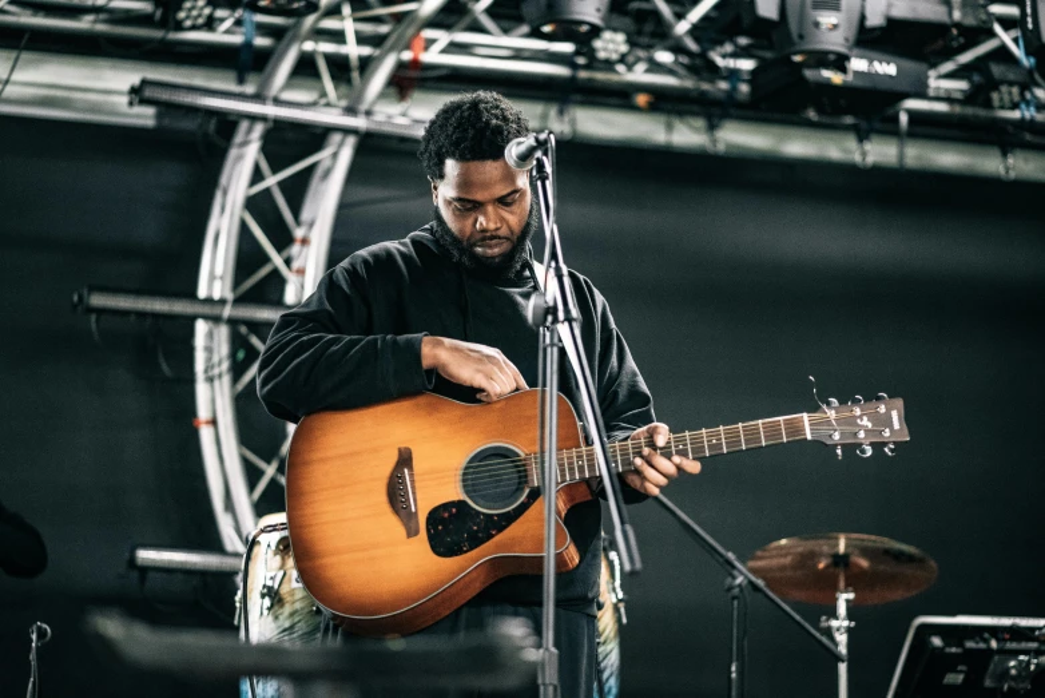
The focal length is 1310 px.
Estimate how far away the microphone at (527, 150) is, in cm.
279.9
